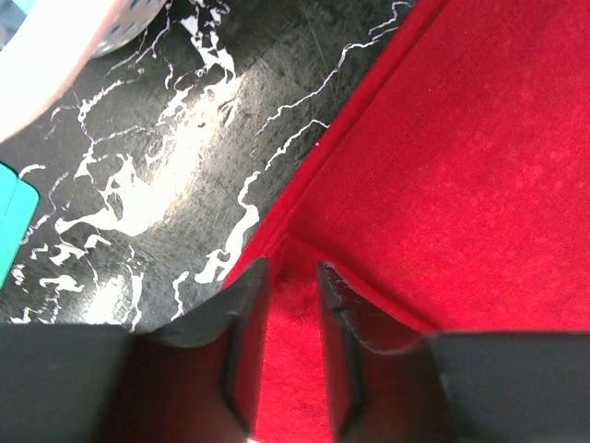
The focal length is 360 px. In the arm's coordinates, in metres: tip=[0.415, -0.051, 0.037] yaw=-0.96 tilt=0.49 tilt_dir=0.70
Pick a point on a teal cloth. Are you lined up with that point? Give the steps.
Teal cloth: at (19, 197)
Going straight down, the gripper lands at: (294, 247)
Error right in the picture ≈ -0.134 m
Error up in the picture ≈ 0.019 m
Picture right, in the arm's axes = (cos(yaw), sin(yaw)) = (cos(-0.96), sin(-0.96)) = (0.574, -0.819)
Picture up, in the arm's axes = (-sin(yaw), cos(yaw)) = (0.819, 0.574)
Move = error right × picture right + error up × picture up = -0.134 × (0.574, -0.819) + 0.019 × (0.819, 0.574) = (-0.061, 0.121) m
New position = tip + move = (0.415, -0.051) + (-0.061, 0.121) = (0.354, 0.070) m
Length of the move = √((-0.061)² + 0.121²) = 0.136 m
Lined up (within 0.02 m)? 0.136 ≥ 0.02, so no
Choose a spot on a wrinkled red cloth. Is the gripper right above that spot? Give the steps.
Wrinkled red cloth: at (441, 193)
Going straight down, the gripper lands at: (294, 247)
Error right in the picture ≈ 0.064 m
Error up in the picture ≈ 0.029 m
Picture right, in the arm's axes = (cos(yaw), sin(yaw)) = (cos(-0.96), sin(-0.96)) = (0.574, -0.819)
Picture up, in the arm's axes = (-sin(yaw), cos(yaw)) = (0.819, 0.574)
Move = error right × picture right + error up × picture up = 0.064 × (0.574, -0.819) + 0.029 × (0.819, 0.574) = (0.060, -0.036) m
New position = tip + move = (0.415, -0.051) + (0.060, -0.036) = (0.475, -0.087) m
Length of the move = √(0.060² + (-0.036)²) = 0.070 m
Lined up (within 0.02 m)? 0.070 ≥ 0.02, so no
